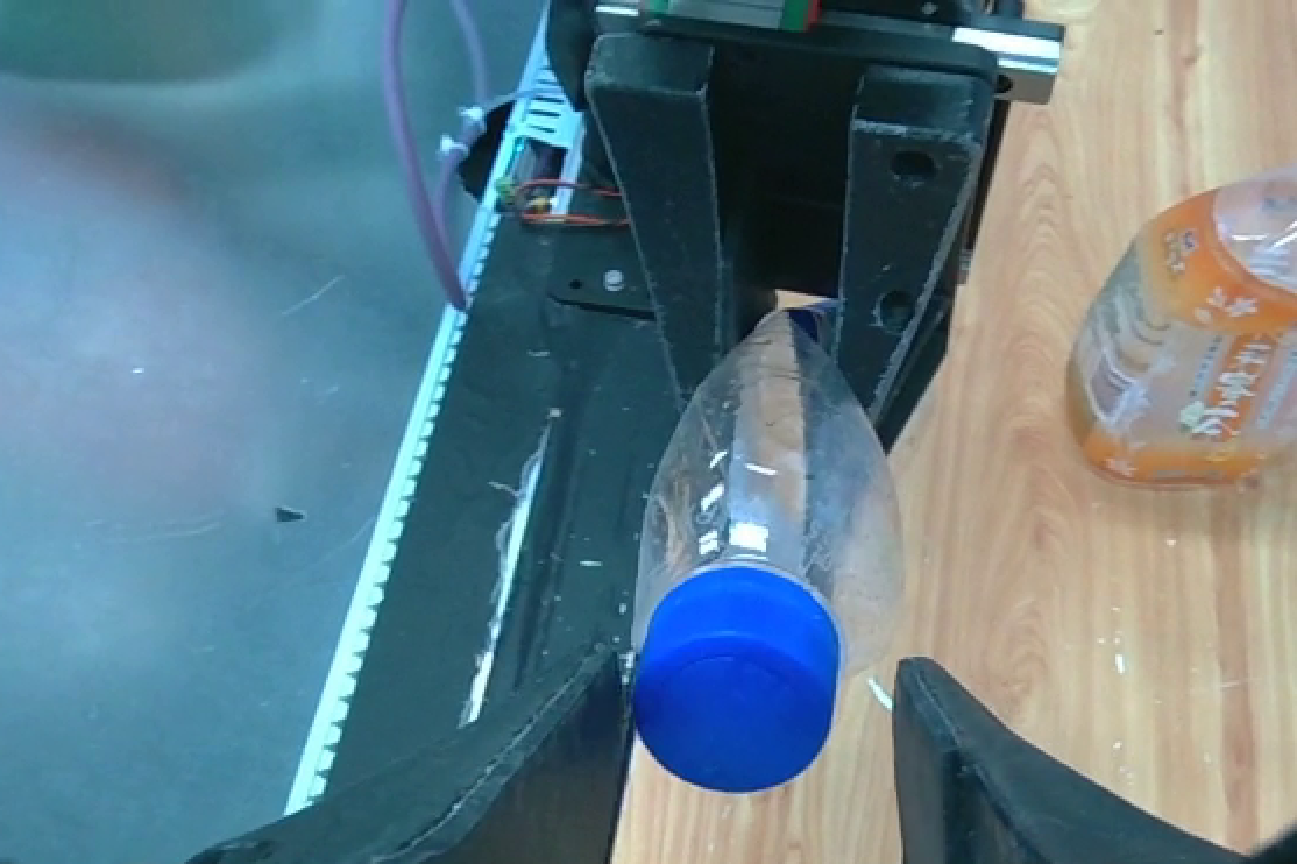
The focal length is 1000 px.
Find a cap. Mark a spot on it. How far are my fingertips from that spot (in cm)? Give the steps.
Where the fingertips would meet: at (753, 674), depth ≈ 14.9 cm
Cap: at (736, 681), depth ≈ 14.2 cm
Forward = object depth - fingertip depth = 14.2 - 14.9 = -0.7 cm
Right of the fingertips ≈ -0.2 cm
Down from the fingertips ≈ 0.0 cm
Distance = √(forward² + right² + down²) = √((-0.7)² + (-0.2)² + 0.0²) = 0.7 cm
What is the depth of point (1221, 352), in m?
0.399
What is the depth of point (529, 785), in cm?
10.1
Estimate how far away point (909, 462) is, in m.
0.492
